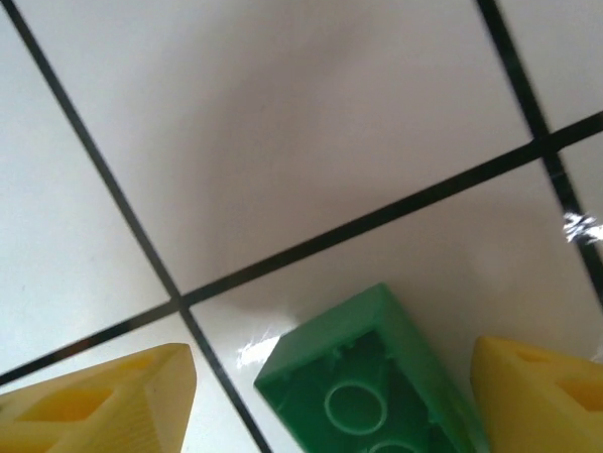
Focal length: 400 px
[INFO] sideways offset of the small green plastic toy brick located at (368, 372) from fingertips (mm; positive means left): -8
